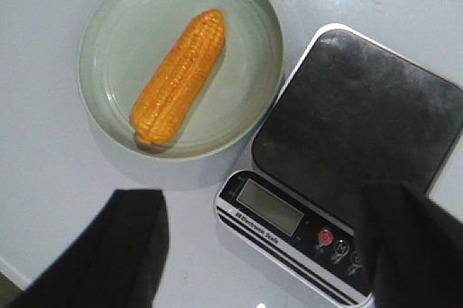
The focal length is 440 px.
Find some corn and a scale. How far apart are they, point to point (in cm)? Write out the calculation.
Corn: pixel (161, 107), depth ≈ 37.9 cm
Scale: pixel (358, 116), depth ≈ 36.1 cm
Difference in the image plane ≈ 16.5 cm
Depth difference = 37.9 - 36.1 = 1.8 cm
Distance = sqrt(difference in the image plane^2 + depth difference^2) = sqrt(16.5^2 + 1.8^2) = 16.6 cm
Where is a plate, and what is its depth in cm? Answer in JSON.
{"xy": [141, 19], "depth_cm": 44.4}
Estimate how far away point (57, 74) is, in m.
0.449
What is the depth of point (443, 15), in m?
0.412
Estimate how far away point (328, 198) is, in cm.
35.0
